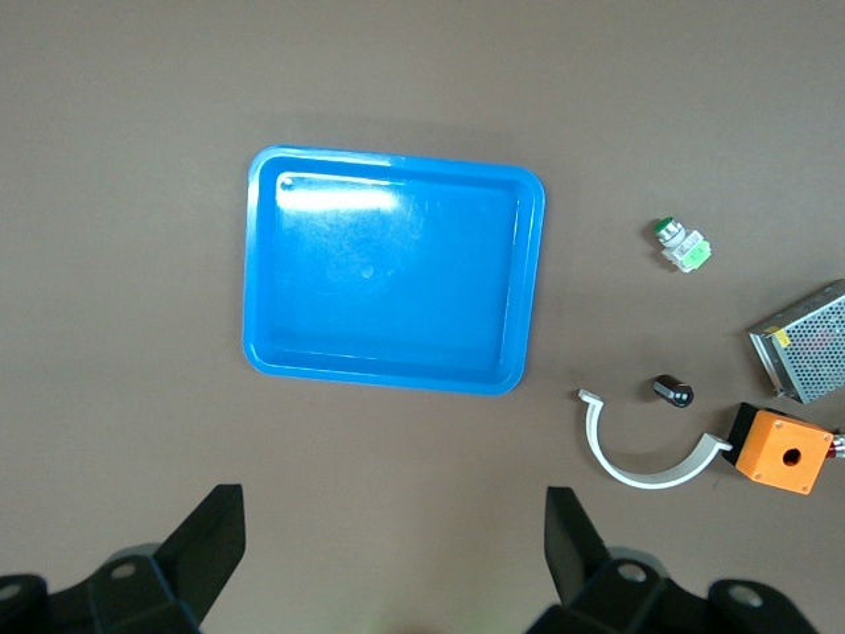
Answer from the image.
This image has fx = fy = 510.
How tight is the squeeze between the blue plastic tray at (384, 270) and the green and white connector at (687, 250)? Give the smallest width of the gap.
13 cm

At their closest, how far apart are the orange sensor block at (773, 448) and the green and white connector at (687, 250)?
18 cm

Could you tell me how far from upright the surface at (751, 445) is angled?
5 deg

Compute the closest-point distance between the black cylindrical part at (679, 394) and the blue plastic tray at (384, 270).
16 cm

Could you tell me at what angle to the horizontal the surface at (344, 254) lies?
0 deg

